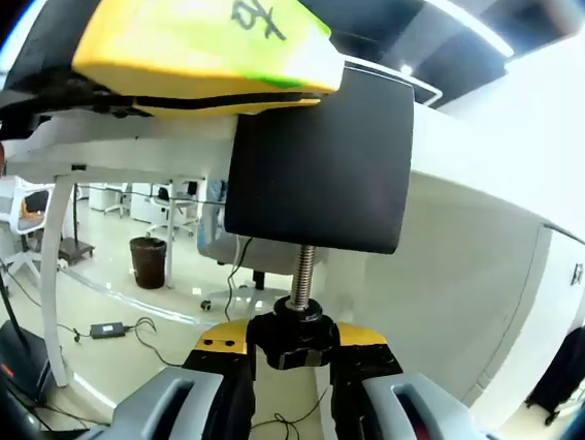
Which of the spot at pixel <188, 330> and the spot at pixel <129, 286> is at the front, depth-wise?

spot at pixel <188, 330>

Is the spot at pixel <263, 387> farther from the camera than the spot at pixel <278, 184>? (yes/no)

yes

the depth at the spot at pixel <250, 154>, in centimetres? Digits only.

5.4

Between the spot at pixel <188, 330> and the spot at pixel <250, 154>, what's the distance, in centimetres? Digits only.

110.5

